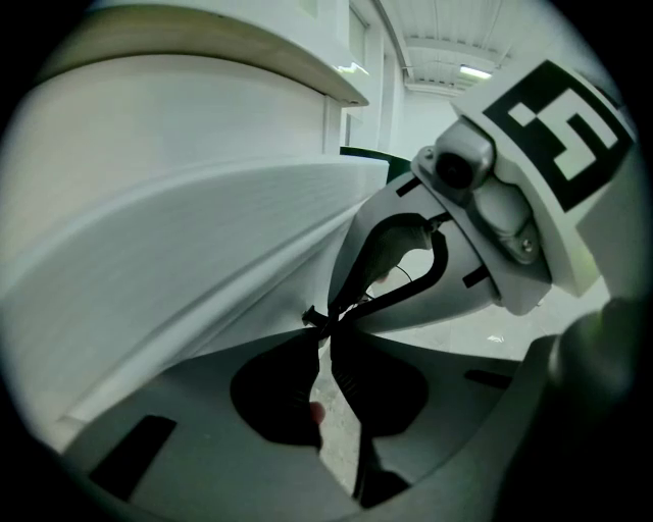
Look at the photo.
Question: Okay, the spot at pixel (344, 267) versus the spot at pixel (420, 310): which one's closer to the camera?
Answer: The spot at pixel (420, 310) is closest.

Question: The spot at pixel (391, 242) farther than the spot at pixel (438, 174) by? Round it.
Answer: 5 cm behind.

Question: Depth reading at the spot at pixel (451, 208)? Round it.
Answer: The camera is 7 cm from the spot at pixel (451, 208).

Question: please estimate depth for the spot at pixel (428, 158)
Round it.
Answer: It's roughly 7 cm from the lens.

Question: depth of the spot at pixel (425, 314)
Round it.
Answer: 7 cm or so.

Question: How far is the spot at pixel (391, 242) away from the spot at pixel (428, 158)? Round it.
Answer: The distance is about 6 cm.

